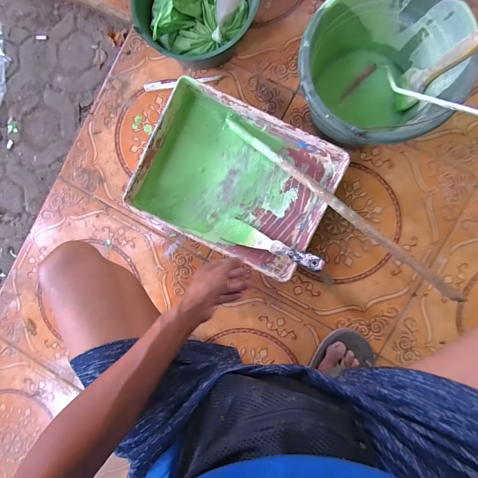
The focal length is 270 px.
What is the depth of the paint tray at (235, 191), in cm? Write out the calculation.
Edges: (148, 140), (319, 221)
Real span: about 38.0 cm
Span in pixels = sqrt((319 - 148)^2 + (221 - 140)^2) = 189 px
Depth = focal length * real span / span in pixels = 270 * 38.0 / 189 = 54.3 cm
